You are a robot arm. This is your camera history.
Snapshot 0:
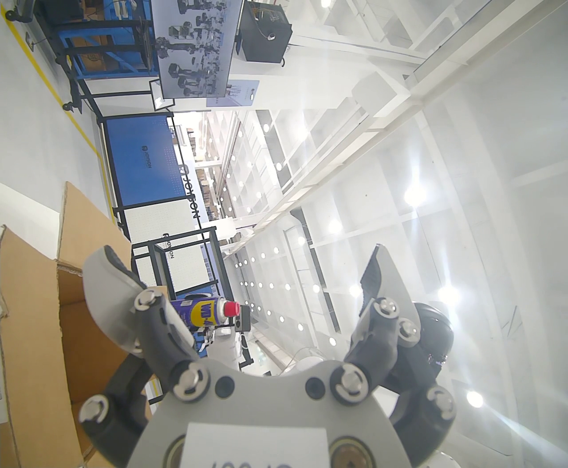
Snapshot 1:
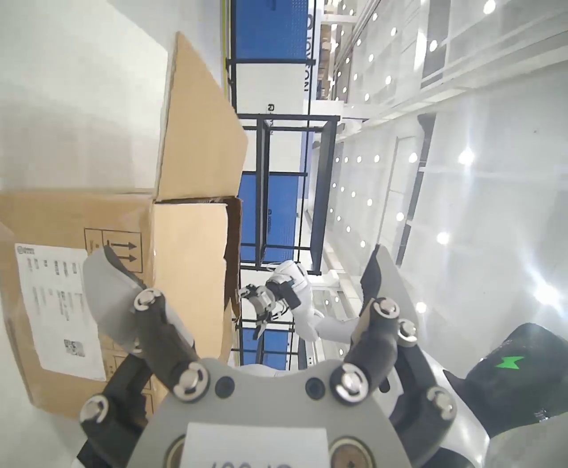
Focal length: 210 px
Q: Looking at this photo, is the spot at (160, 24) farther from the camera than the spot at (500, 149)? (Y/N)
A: N
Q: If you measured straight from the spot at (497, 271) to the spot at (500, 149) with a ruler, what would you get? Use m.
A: 1.83 m
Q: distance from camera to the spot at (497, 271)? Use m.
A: 2.96 m
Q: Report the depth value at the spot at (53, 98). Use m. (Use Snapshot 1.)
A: 0.20 m
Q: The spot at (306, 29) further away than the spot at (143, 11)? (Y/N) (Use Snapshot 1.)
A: Y
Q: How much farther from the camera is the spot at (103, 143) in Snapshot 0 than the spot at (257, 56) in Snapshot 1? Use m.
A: 0.47 m
